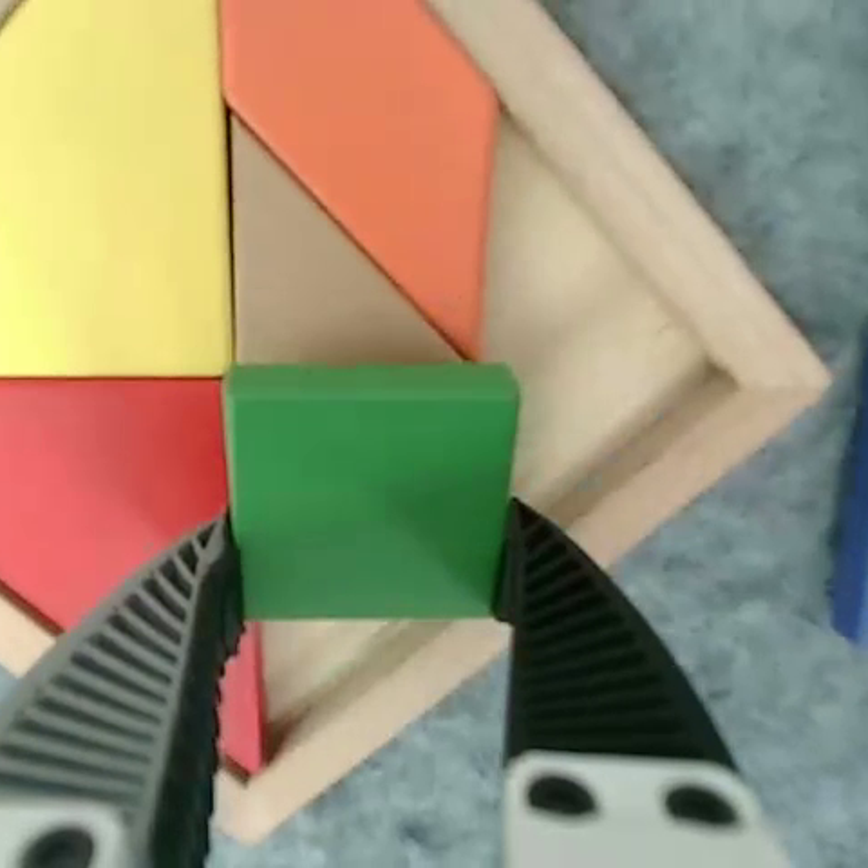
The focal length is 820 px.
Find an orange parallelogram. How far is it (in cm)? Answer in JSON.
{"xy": [357, 143], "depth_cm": 10.5}
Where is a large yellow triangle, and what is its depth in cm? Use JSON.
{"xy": [49, 219], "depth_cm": 10.7}
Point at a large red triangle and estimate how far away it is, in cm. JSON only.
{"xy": [15, 469], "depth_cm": 12.0}
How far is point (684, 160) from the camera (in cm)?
11.1
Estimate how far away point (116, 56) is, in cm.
10.0
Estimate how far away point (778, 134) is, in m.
0.11
